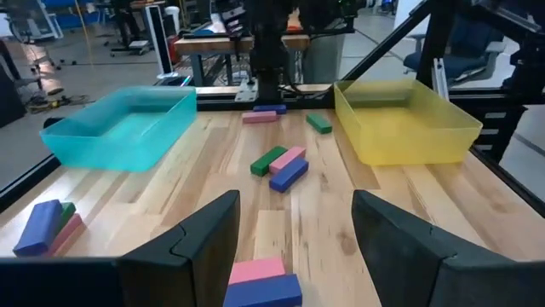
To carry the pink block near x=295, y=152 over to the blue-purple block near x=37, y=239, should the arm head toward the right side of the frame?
no
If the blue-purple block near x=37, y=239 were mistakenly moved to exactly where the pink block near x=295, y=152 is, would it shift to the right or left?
right
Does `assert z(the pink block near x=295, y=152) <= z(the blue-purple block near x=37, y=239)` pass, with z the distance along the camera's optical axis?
no
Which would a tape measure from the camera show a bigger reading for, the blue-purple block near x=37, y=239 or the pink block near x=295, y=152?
the pink block
